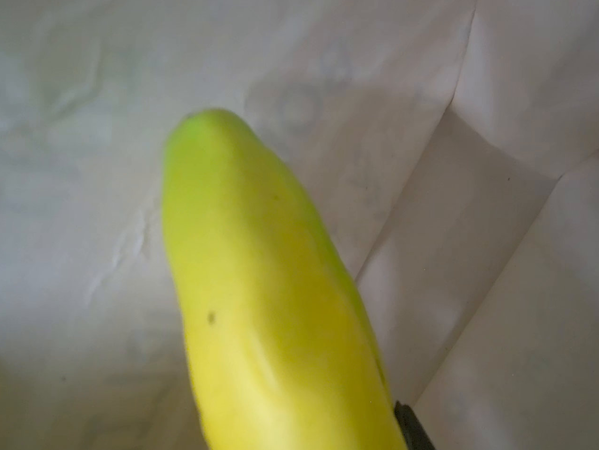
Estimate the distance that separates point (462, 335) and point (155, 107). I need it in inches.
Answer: Estimated: 7.9 in.
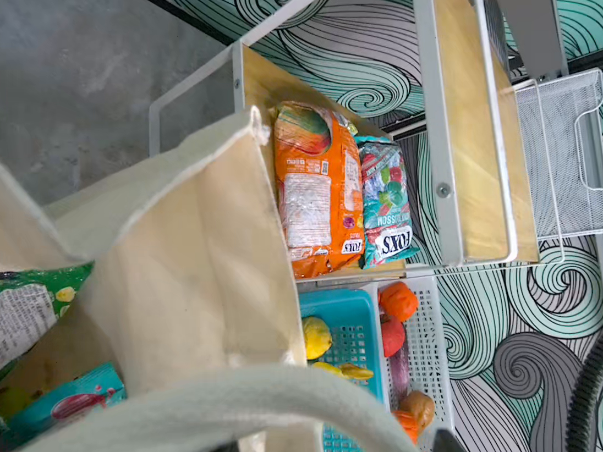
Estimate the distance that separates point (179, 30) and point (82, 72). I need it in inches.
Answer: Estimated: 5.8 in.
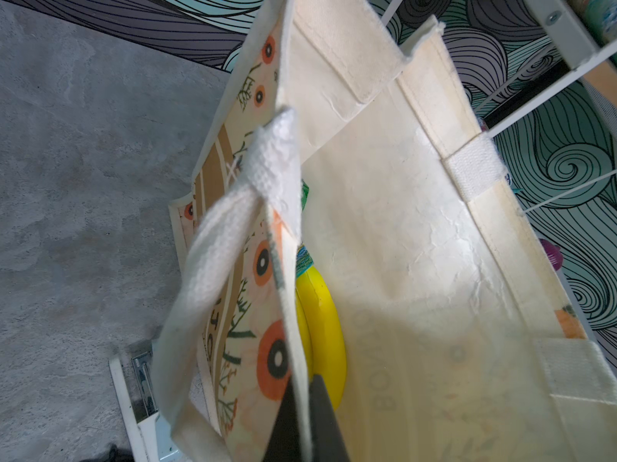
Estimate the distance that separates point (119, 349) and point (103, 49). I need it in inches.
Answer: Estimated: 15.8 in.
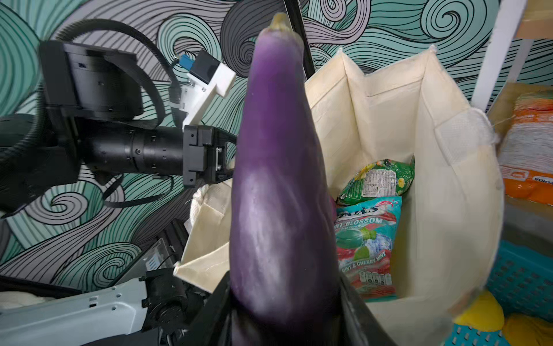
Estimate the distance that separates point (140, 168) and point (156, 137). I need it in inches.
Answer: Estimated: 1.5 in.
